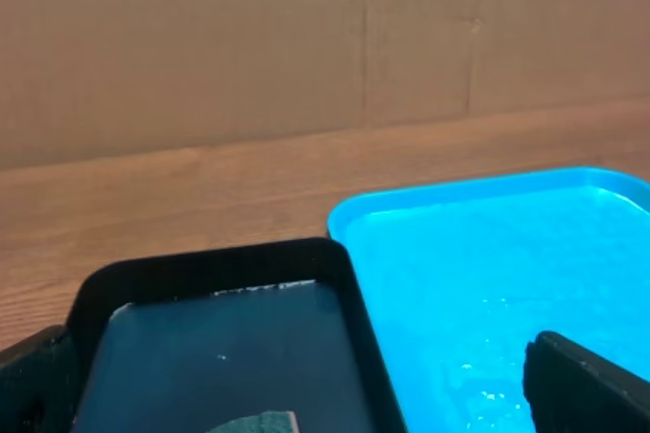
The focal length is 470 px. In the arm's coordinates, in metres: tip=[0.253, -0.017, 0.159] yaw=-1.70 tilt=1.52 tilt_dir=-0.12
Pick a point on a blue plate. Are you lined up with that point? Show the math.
Blue plate: at (563, 250)
Spot straight below the gripper: below the picture
Error right in the picture ≈ 0.202 m
Error up in the picture ≈ 0.236 m
Picture right, in the arm's axes = (cos(yaw), sin(yaw)) = (cos(-1.70), sin(-1.70)) = (-0.129, -0.992)
Picture up, in the arm's axes = (-sin(yaw), cos(yaw)) = (0.992, -0.129)
Move = error right · picture right + error up · picture up = 0.202 · (-0.129, -0.992) + 0.236 · (0.992, -0.129) = (0.208, -0.231) m
Goal = tip + move = (0.253, -0.017) + (0.208, -0.231) = (0.461, -0.248) m
Length of the move = √(0.208² + (-0.231)²) = 0.311 m
Lined up (within 0.02 m)? 0.311 ≥ 0.02, so no
